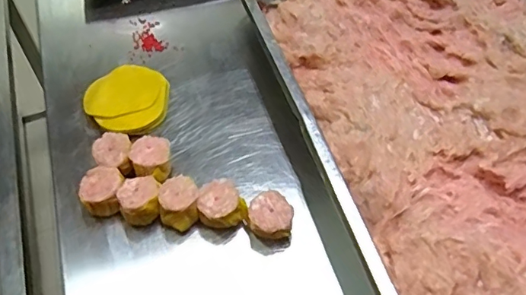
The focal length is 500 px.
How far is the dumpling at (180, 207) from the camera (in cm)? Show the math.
Edge pixels: (179, 175), (179, 232)
Physical span ≈ 5.0 cm
Span in the image = 232 − 175 = 57 px
Distance = focal length × physical span ÷ span in the image = 500 × 5.0 ÷ 57 = 43.9 cm
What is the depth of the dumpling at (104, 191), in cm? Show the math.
Edge pixels: (101, 166), (101, 217)
Physical span ≈ 4.6 cm
Span in the image = 217 − 166 = 51 px
Distance = focal length × physical span ÷ span in the image = 500 × 4.6 ÷ 51 = 45.1 cm
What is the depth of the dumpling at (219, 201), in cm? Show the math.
Edge pixels: (196, 203), (246, 204)
Physical span ≈ 4.3 cm
Span in the image = √((246 − 196)² + (204 − 203)²) = 50 px
Distance = focal length × physical span ÷ span in the image = 500 × 4.3 ÷ 50 = 43.0 cm
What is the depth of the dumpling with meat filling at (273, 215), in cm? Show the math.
Edge pixels: (271, 189), (271, 240)
Physical span ≈ 4.4 cm
Span in the image = 240 − 189 = 51 px
Distance = focal length × physical span ÷ span in the image = 500 × 4.4 ÷ 51 = 43.1 cm
